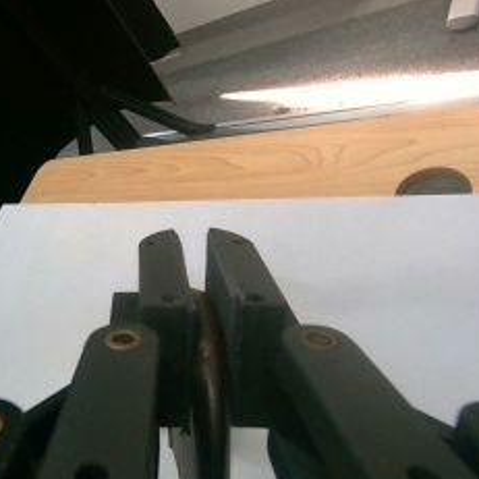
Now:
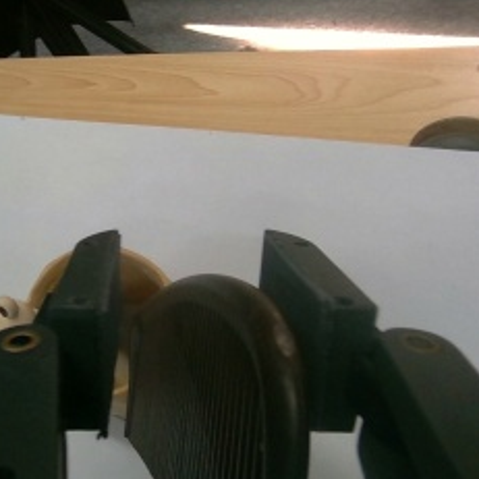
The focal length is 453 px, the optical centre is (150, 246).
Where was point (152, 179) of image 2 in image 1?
[198, 241]
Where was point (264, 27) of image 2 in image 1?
[294, 88]
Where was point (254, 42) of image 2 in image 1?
[285, 102]
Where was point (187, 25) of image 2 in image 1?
[223, 95]
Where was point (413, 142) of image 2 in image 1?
[398, 190]
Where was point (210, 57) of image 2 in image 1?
[235, 139]
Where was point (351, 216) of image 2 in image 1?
[350, 254]
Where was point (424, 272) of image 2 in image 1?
[407, 290]
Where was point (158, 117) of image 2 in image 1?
[199, 191]
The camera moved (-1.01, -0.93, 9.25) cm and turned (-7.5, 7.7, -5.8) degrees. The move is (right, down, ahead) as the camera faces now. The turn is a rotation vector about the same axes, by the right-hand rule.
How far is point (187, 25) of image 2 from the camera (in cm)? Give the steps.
In image 1: (223, 95)
Lens distortion: small
Without the rotation = (223, 95) rotated by (7.5, -7.7, 5.8) degrees = (182, 34)
Parallax in y = 34 - 25 = 9 px, too small to triangulate
Estimated depth: about 149.6 cm
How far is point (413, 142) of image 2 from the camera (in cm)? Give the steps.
In image 1: (398, 190)
Lens distortion: small
Without the rotation = (398, 190) rotated by (7.5, -7.7, 5.8) degrees = (335, 156)
Parallax in x = 335 - 413 = -78 px
Pixels from centre = 335 - 150 = 185 px
Depth = (focal length * move right - pixels from centre * move ahead) / parallax = (453 * (-1.01) - 185 * 9.25) / (-78) = (-457.53 - 1711.25) / (-78) = -2168.78 / (-78) = 27.8 cm
